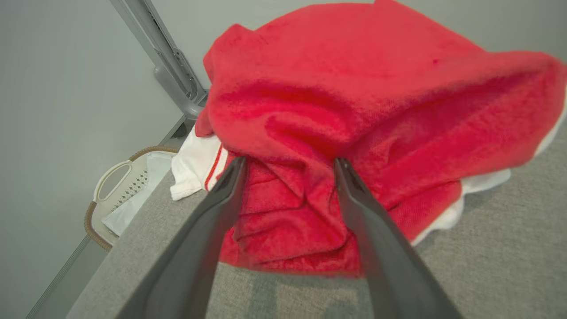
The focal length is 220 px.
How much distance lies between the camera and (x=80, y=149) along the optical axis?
1.440 feet

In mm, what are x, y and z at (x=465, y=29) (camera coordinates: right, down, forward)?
(332, -228, 380)

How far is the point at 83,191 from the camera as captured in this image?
45.3cm

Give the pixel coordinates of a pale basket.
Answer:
[110,185]

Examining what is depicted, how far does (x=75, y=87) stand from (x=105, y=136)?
114 mm

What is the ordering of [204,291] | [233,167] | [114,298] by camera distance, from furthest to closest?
[114,298] → [233,167] → [204,291]

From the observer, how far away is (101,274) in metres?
0.162

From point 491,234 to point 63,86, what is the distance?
25.00 inches

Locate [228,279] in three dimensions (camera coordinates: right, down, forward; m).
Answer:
(-0.034, 0.078, 0.133)

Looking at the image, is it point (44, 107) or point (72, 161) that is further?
point (72, 161)

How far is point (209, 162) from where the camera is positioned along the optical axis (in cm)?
18.8

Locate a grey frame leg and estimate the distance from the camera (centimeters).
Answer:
[172, 66], 64.7 centimeters

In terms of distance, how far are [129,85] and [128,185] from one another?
24.3 cm

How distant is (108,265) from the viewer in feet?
0.541

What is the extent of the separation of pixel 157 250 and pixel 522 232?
0.760 feet

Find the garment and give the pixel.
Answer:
[355, 132]

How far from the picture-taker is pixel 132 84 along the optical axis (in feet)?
1.741

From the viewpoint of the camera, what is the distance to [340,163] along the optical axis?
98mm

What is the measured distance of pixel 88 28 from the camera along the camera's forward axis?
426mm
